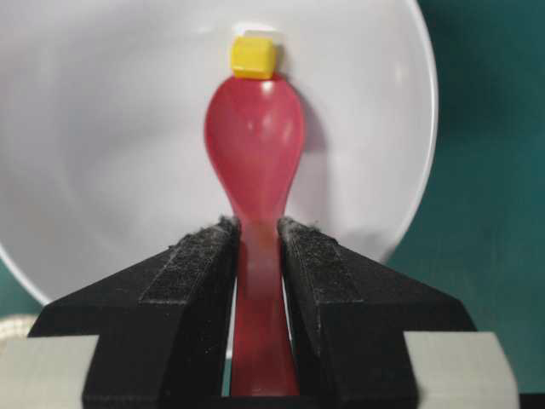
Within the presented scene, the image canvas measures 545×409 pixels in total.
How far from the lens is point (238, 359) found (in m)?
0.117

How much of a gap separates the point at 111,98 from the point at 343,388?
0.576 ft

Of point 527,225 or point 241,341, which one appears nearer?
point 241,341

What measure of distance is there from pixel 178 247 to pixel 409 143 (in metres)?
0.089

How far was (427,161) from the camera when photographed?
0.165 m

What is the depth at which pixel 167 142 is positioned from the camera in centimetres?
22.8

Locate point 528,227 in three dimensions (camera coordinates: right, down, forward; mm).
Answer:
(109, 6, 233)

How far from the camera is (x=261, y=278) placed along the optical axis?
0.135 m

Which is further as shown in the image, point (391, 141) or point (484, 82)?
point (484, 82)

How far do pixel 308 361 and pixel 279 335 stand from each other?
1.4 cm

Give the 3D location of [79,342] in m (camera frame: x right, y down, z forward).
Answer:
(-0.026, 0.018, 0.076)

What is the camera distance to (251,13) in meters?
0.218

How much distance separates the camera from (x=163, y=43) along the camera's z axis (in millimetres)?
220

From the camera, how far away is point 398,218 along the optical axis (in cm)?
16.5

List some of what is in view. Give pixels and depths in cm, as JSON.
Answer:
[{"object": "block", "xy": [254, 55], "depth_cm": 20.6}, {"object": "spoon", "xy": [255, 145], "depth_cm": 20.1}, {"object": "bowl", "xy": [111, 128], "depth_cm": 22.1}]

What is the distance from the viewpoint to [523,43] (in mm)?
230

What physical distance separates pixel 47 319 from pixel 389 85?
0.471 ft

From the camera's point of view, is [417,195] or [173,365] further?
[417,195]
